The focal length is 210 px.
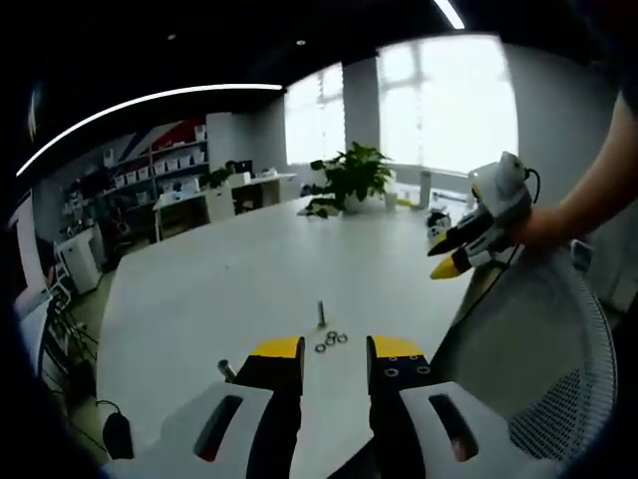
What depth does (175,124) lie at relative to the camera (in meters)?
3.413

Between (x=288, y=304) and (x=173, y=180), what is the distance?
16.473ft

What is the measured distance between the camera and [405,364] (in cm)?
7.2

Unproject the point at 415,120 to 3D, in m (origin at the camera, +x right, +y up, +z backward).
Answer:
(0.986, 1.460, -2.068)

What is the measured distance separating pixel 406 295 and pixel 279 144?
14.755 ft

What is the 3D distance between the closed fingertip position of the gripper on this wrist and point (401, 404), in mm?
79

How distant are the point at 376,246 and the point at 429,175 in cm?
68.5

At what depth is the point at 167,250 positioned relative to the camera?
0.734 meters

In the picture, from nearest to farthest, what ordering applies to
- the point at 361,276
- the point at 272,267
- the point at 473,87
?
the point at 361,276 < the point at 272,267 < the point at 473,87

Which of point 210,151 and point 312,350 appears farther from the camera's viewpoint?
point 210,151

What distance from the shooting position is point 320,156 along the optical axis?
135.92 inches

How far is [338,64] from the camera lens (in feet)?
8.246

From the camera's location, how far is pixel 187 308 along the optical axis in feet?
1.340

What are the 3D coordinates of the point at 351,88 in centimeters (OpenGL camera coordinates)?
(26.8, 217.9, -238.8)

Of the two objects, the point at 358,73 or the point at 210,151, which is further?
the point at 210,151

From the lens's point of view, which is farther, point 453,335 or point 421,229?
point 421,229

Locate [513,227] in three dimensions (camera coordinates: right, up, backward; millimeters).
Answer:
(226, 20, -190)

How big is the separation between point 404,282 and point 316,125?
354.0 centimetres

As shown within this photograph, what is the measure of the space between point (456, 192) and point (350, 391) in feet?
7.760

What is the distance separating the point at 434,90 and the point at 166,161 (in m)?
5.172

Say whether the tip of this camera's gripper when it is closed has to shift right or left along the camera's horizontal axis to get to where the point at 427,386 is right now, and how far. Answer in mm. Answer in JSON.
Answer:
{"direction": "right", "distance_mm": 36}

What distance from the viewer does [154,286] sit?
479 millimetres

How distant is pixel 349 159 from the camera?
0.995 m

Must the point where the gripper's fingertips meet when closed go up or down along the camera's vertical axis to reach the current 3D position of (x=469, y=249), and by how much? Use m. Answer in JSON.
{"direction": "up", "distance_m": 0.041}

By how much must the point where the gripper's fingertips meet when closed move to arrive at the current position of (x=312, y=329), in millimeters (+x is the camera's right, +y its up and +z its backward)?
(-35, -113, -248)

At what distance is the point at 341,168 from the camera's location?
1.000 m

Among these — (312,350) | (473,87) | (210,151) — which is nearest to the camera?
(312,350)
